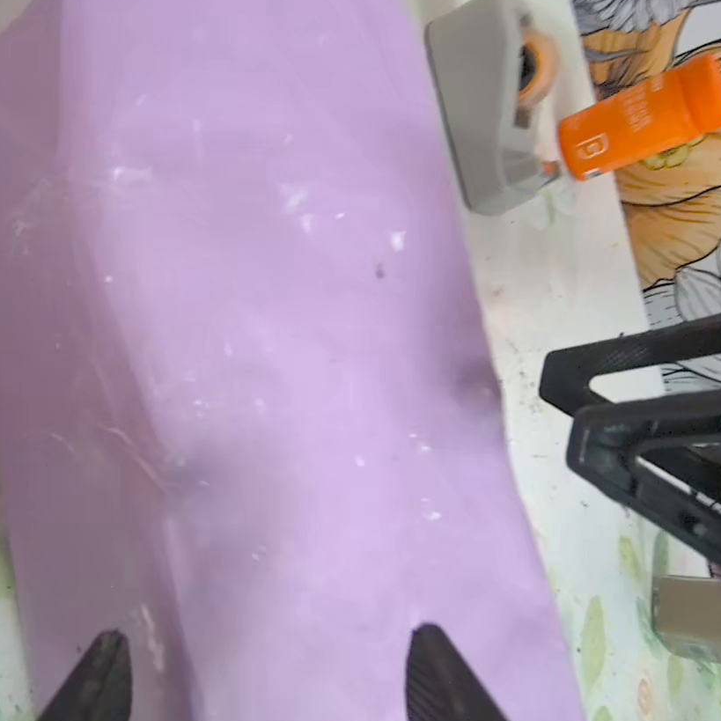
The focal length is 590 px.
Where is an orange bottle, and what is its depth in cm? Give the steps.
Location: (643, 116)
Edge pixels: (633, 87), (661, 153)
Size in pixels = √((661 - 633)² + (153 - 87)²) = 72 px
Physical size ≈ 5.2 cm
Distance = focal length × physical size / size in pixels = 590 × 5.2 / 72 = 42.6 cm
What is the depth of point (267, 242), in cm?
13.7
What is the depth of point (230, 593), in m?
0.11
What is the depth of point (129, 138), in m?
0.12
